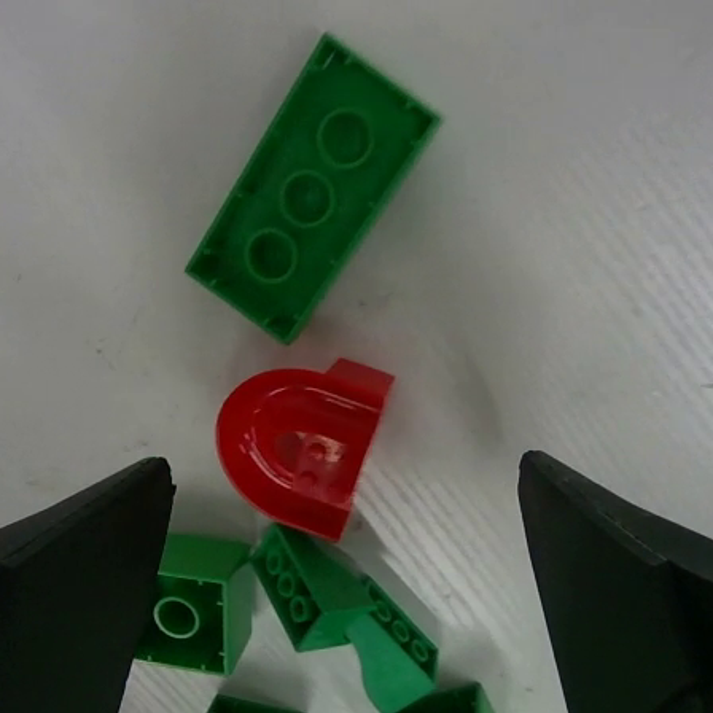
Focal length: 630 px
Teleop here, how wide is the small dark green plastic brick at x=347, y=134 so I can set the jaws, in centimeters? Use a full sentence. The span of the small dark green plastic brick at x=347, y=134 from edge to edge is 3.1 centimeters.
What's your best estimate of how long the small dark green plastic brick at x=347, y=134 is, in centimeters? Use a full sentence. Lengthwise, the small dark green plastic brick at x=347, y=134 comes in at around 6.3 centimeters.
